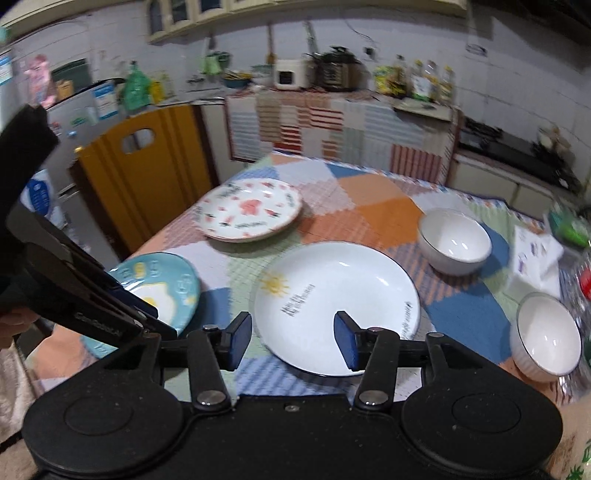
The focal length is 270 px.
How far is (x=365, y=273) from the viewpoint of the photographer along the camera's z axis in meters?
0.363

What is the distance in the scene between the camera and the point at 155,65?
179.3cm

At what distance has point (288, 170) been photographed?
2.123 feet

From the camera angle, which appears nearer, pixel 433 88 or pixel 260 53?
pixel 433 88

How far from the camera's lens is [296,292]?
14.32 inches

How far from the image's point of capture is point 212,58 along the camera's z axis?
1.645 metres

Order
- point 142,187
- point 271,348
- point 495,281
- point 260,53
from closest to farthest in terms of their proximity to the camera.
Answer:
point 271,348 < point 495,281 < point 142,187 < point 260,53

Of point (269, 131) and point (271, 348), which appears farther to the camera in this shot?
point (269, 131)

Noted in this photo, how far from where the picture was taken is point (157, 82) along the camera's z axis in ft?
6.097

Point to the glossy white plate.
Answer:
[336, 307]

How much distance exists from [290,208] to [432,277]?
27.3 centimetres

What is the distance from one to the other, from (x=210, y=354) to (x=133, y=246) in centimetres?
68.8

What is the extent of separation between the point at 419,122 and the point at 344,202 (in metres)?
0.864

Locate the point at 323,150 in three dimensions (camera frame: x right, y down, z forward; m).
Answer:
(0.178, -0.588, 1.413)

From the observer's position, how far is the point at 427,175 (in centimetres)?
118.8

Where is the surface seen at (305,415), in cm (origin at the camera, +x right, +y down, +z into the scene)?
(0.3, 3.5, 5.4)

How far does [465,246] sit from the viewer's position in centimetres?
36.8

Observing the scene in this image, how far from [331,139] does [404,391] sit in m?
1.337
